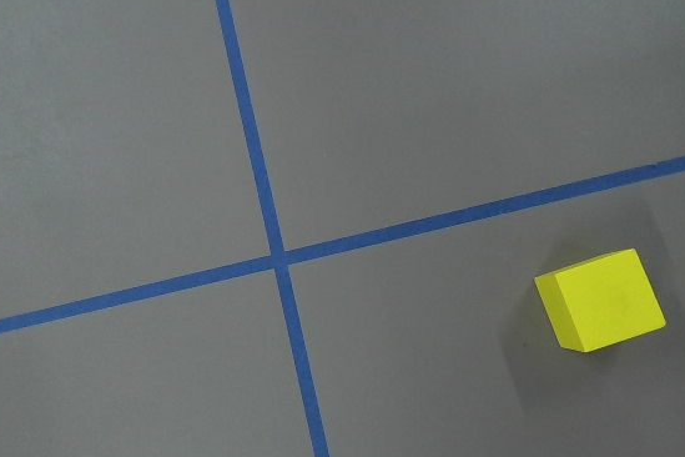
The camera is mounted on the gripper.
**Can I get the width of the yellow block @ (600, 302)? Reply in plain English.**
Looks like 6.3 centimetres.

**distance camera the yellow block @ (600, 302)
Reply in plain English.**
The yellow block @ (600, 302) sits about 34.7 centimetres away.

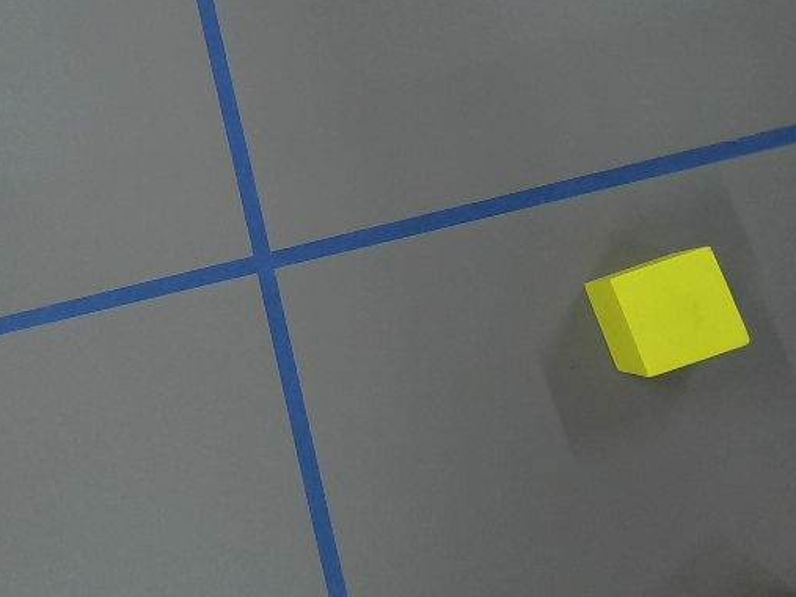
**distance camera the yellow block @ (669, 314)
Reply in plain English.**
The yellow block @ (669, 314) sits about 34.7 centimetres away.

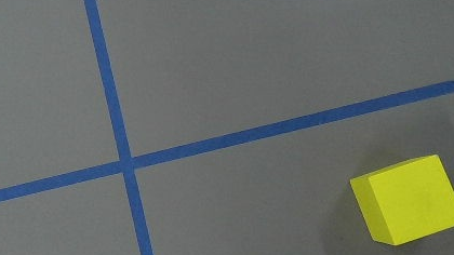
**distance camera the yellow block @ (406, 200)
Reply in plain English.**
The yellow block @ (406, 200) sits about 34.5 centimetres away.

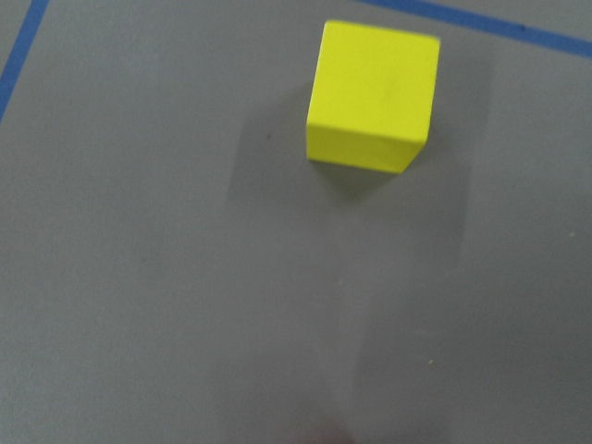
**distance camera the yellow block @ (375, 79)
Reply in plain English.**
The yellow block @ (375, 79) sits about 18.2 centimetres away.

